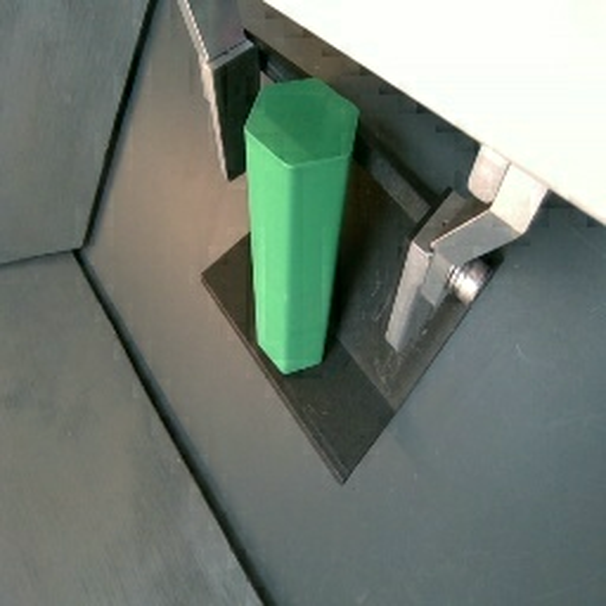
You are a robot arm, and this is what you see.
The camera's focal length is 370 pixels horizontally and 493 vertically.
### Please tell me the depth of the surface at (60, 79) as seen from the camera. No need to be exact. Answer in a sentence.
The depth of the surface at (60, 79) is 28cm.

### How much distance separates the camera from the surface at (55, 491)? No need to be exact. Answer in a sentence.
Looking through the camera, the surface at (55, 491) is about 28cm away.

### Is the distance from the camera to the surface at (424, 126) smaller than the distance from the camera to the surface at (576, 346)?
No

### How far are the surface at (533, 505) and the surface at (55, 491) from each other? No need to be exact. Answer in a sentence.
From the surface at (533, 505) to the surface at (55, 491) it is 32cm.

